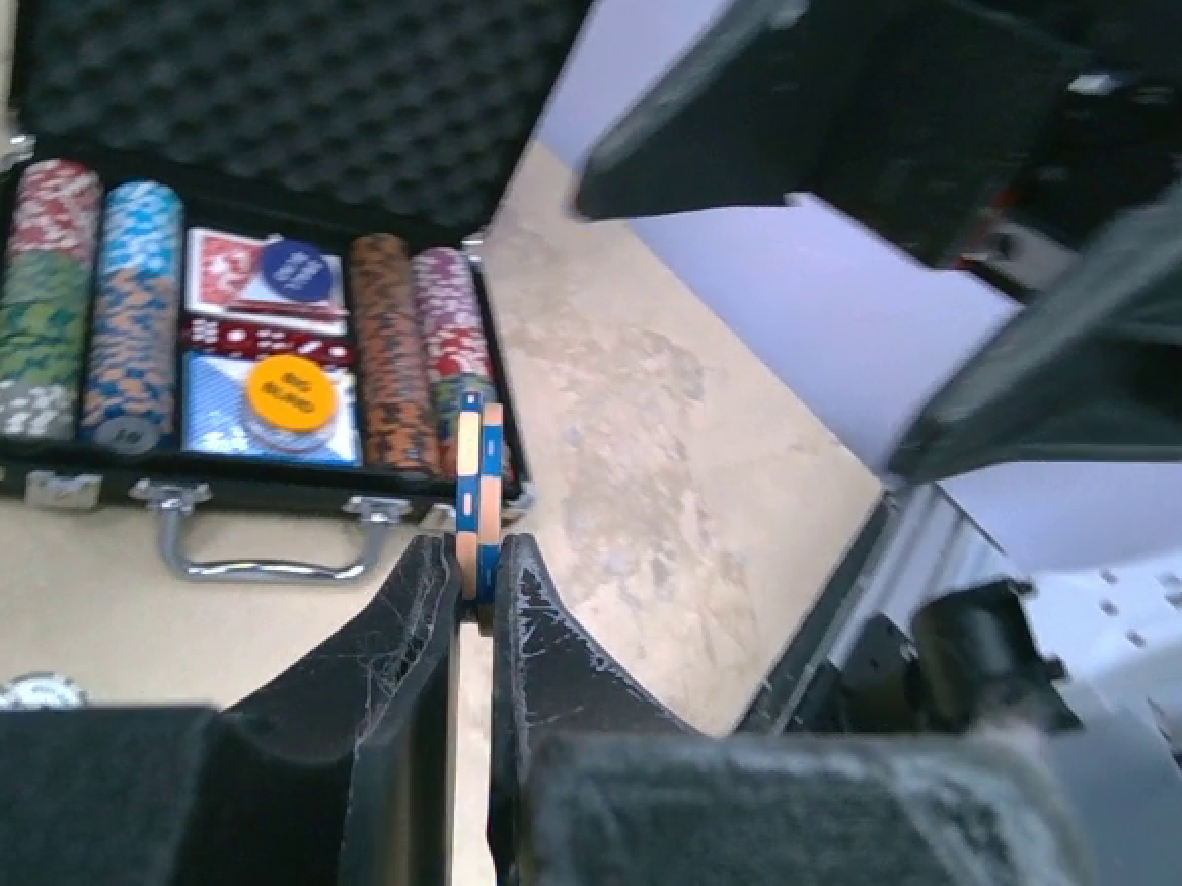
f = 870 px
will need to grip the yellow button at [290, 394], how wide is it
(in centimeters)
4.5cm
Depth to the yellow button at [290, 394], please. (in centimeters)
46.8cm
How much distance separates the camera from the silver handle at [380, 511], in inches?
18.1in
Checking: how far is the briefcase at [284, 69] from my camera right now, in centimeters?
50.5cm
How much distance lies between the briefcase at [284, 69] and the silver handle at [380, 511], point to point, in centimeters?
26.3cm
